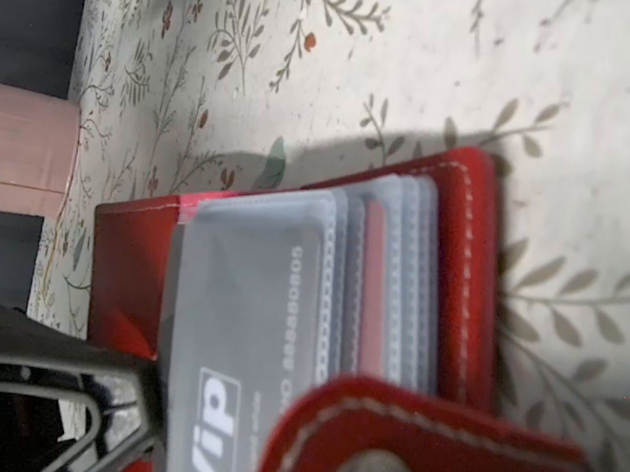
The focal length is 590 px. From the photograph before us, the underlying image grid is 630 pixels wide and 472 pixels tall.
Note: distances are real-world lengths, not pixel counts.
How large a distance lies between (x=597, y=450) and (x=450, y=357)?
0.065ft

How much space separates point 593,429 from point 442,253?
0.090 feet

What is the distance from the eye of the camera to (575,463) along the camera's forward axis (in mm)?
70

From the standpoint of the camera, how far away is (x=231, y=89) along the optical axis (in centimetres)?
18.4

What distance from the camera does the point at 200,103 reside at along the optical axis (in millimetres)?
205

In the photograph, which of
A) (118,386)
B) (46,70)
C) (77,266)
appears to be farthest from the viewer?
(46,70)

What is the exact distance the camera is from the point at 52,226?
430 millimetres

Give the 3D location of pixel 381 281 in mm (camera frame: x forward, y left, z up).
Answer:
(84, -9, -6)

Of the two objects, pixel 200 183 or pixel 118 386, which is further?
pixel 200 183

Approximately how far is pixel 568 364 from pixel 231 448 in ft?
0.179

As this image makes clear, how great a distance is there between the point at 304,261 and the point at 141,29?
0.241 m

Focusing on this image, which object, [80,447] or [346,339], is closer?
[346,339]

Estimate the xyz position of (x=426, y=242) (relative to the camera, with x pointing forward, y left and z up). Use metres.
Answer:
(0.083, -0.016, -0.001)

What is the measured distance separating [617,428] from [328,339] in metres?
0.037

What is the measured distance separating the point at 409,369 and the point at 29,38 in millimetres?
604

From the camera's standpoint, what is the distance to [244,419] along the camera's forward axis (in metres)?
0.099

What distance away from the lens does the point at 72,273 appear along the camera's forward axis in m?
0.353

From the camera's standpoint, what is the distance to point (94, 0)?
0.411 metres

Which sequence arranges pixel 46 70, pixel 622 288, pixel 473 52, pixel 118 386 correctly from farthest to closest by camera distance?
pixel 46 70, pixel 118 386, pixel 473 52, pixel 622 288

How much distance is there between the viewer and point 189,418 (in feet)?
0.374

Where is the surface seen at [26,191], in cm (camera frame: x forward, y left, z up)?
(42.9, 21.0, 3.1)

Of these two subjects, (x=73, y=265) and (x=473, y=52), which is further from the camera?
(x=73, y=265)

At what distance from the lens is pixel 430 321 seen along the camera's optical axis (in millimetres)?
83
